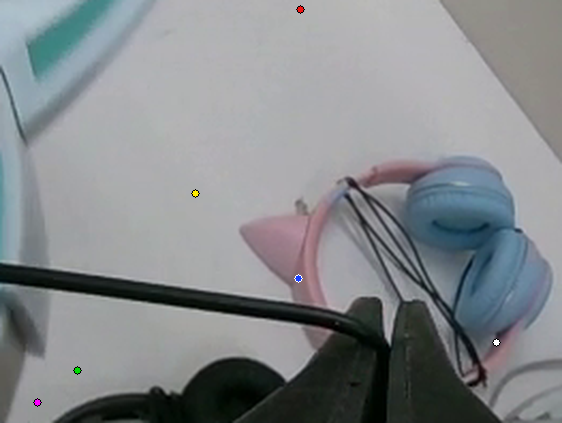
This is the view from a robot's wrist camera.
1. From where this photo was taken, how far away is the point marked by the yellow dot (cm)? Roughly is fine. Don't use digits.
fifty-nine centimetres
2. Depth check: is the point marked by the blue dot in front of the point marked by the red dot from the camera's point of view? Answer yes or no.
yes
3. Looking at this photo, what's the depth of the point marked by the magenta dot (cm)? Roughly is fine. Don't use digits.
forty-eight centimetres
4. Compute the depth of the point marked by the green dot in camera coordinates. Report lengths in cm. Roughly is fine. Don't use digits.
fifty centimetres
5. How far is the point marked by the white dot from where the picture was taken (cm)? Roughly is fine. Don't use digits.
sixty centimetres
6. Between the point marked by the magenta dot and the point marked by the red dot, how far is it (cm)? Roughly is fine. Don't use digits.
forty centimetres
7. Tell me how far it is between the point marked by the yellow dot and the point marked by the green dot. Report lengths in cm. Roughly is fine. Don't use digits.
fifteen centimetres
